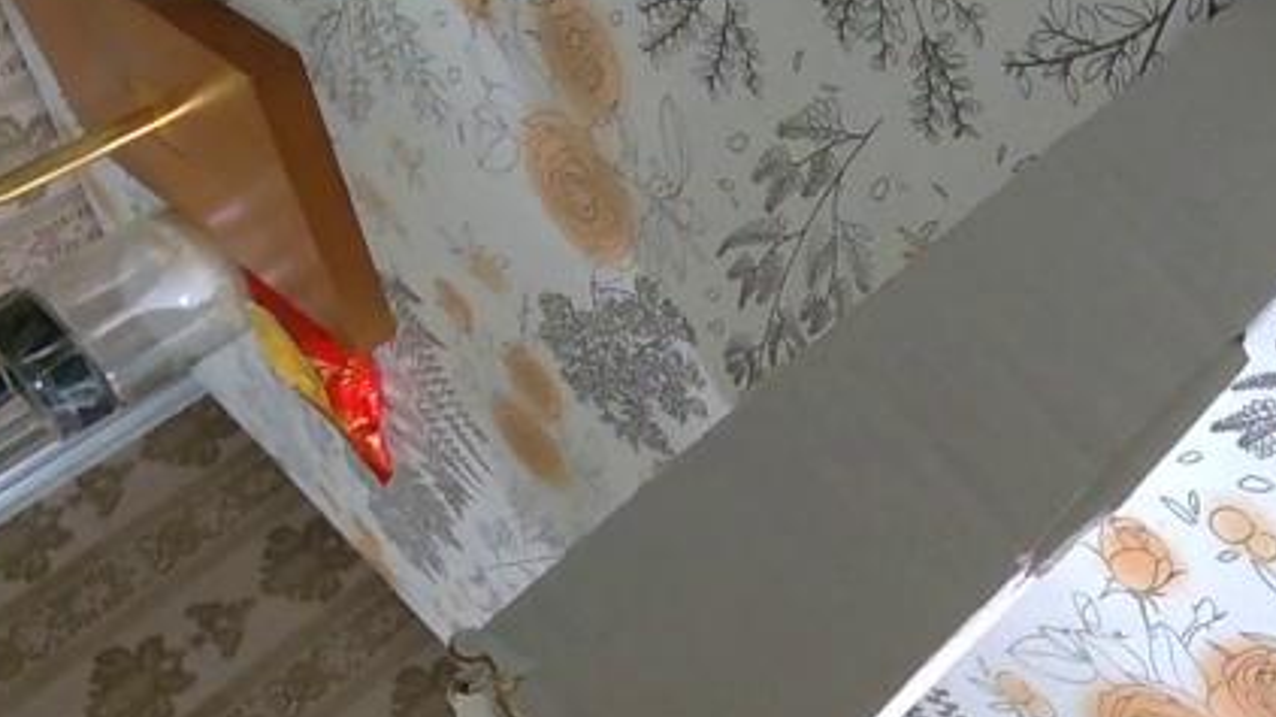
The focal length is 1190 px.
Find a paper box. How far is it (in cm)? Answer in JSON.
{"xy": [712, 658], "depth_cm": 10.1}
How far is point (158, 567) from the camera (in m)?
0.82
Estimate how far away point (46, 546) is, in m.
0.81
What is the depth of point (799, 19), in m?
0.21
